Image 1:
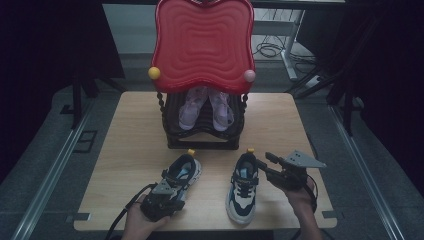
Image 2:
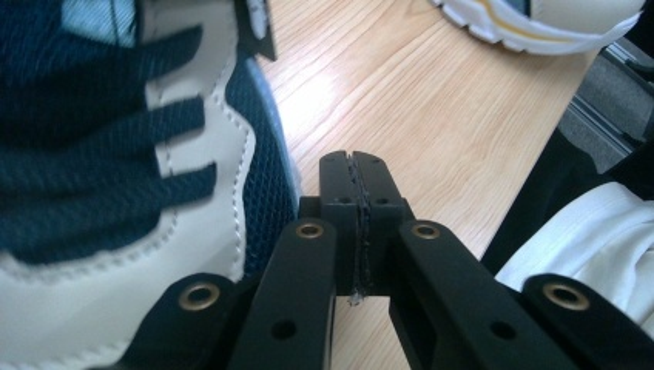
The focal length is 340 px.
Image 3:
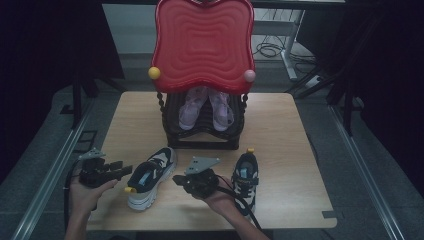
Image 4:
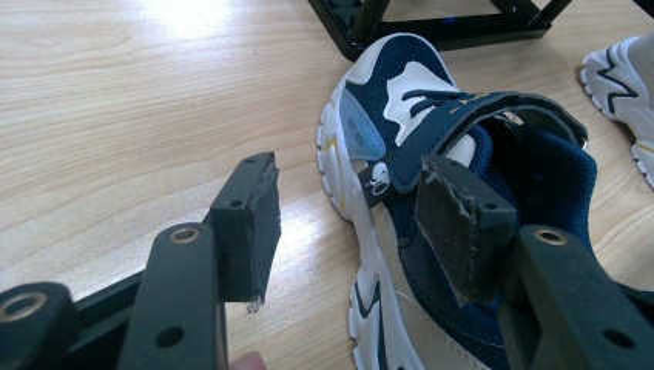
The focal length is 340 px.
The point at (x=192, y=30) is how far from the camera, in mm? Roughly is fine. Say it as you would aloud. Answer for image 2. One hundred thirty-seven millimetres
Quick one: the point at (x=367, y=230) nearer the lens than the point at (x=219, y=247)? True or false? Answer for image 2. True
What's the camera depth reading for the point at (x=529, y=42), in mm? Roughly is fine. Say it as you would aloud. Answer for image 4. Three hundred fifty-four millimetres
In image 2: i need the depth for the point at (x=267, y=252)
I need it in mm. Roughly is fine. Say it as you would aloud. One hundred five millimetres
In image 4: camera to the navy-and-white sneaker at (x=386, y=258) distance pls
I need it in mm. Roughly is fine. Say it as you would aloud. One hundred thirty-nine millimetres
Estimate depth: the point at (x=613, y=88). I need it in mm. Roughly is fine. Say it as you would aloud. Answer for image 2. One thousand four hundred forty-seven millimetres
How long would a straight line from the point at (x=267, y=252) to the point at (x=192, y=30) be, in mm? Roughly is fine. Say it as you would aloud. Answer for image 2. Ninety-eight millimetres
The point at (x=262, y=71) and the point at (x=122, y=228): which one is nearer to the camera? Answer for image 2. The point at (x=122, y=228)
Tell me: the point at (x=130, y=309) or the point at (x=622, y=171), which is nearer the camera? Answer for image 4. The point at (x=130, y=309)
